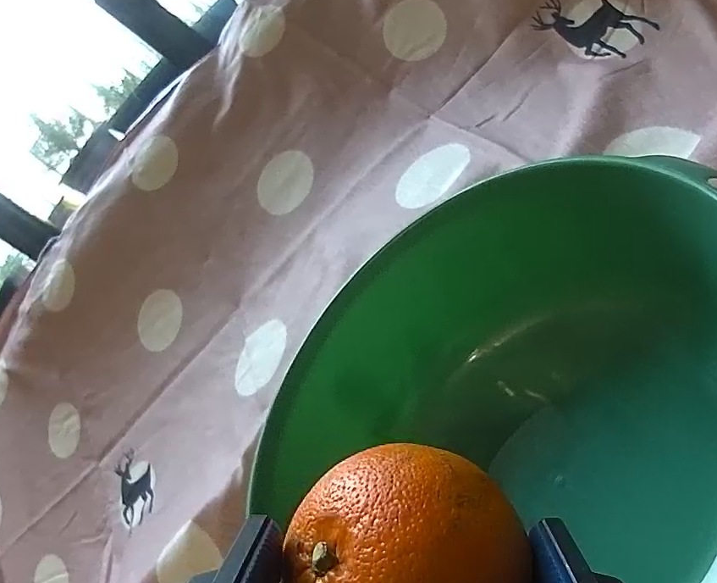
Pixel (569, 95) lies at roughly 0.350 m from the camera.
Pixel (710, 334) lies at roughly 0.155 m from the camera.
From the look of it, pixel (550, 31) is 0.394 m from the camera.
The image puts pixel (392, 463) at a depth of 0.110 m.
